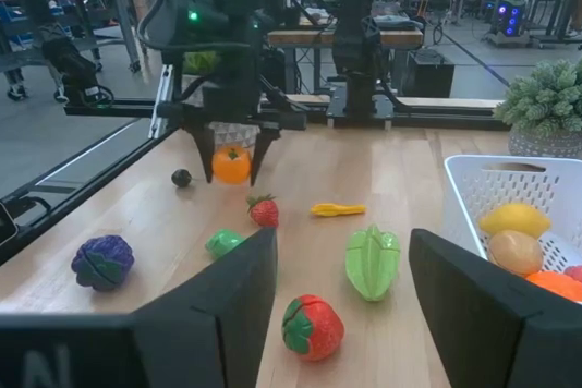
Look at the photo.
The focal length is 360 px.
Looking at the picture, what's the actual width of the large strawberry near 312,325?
4.5 cm
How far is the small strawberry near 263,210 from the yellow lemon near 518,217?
26.3 cm
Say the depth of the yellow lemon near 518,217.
34.8 cm
